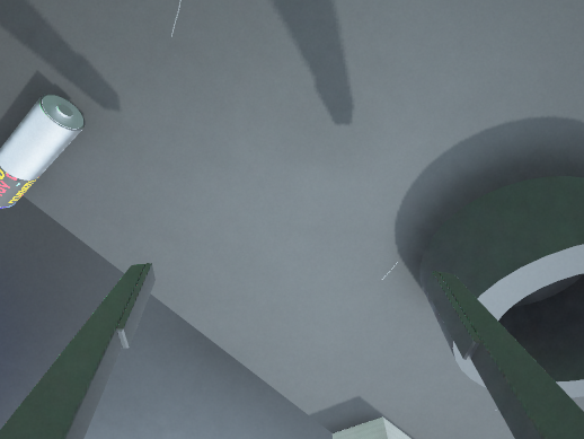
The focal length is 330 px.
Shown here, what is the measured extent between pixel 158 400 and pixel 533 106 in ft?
6.418

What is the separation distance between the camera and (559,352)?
20.1cm

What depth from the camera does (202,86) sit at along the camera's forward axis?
0.484ft

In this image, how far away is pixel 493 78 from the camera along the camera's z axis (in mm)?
151

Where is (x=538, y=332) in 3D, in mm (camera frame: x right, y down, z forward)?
(138, 64, 212)

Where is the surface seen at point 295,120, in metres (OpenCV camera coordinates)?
(0.000, -0.048, 0.158)

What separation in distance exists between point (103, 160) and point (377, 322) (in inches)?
7.85

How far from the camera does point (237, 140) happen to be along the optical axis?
6.40 inches

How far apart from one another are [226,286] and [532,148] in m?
0.181

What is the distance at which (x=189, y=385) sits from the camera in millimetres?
1583

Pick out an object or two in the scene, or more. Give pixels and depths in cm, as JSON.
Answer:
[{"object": "battery", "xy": [28, 151], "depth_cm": 14.1}]

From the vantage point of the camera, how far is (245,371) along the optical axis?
1515 millimetres

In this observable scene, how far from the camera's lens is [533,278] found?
0.149 metres

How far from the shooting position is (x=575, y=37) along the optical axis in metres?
0.143
